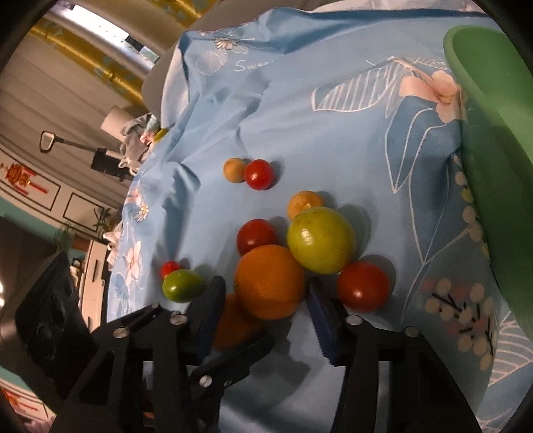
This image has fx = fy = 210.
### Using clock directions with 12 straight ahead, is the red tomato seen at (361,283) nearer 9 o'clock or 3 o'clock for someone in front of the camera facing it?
9 o'clock.

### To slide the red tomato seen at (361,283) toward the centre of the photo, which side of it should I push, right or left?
Right.

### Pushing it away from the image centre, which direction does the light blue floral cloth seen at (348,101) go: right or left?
Right.

